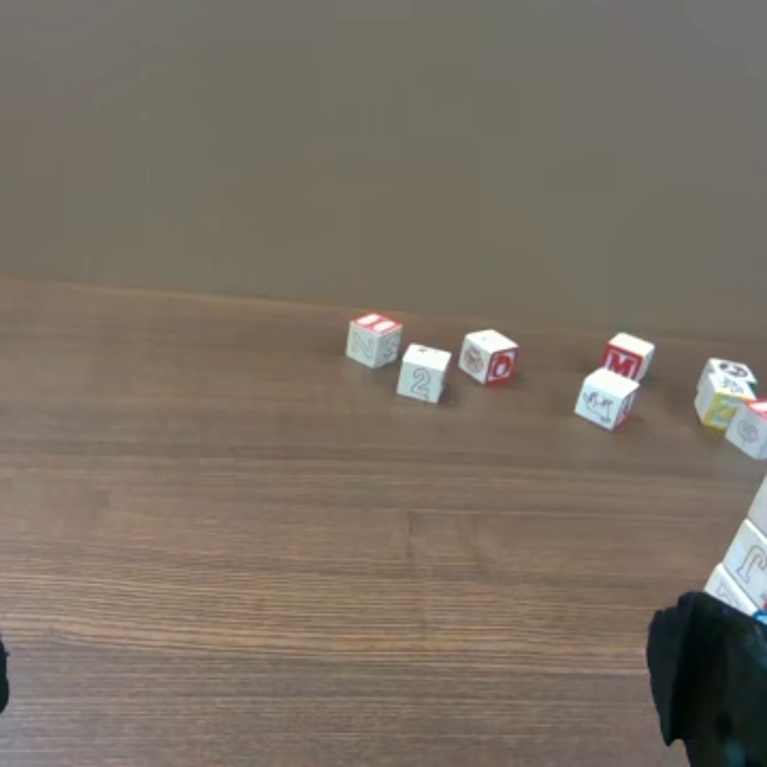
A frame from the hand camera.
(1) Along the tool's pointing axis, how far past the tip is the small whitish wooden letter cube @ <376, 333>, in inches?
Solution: The small whitish wooden letter cube @ <376, 333>: 16.4 inches.
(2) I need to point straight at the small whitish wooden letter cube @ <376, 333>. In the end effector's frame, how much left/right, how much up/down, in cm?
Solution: Aligning the claw with the small whitish wooden letter cube @ <376, 333> in the end effector's frame takes 2.7 centimetres to the right and 12.3 centimetres down.
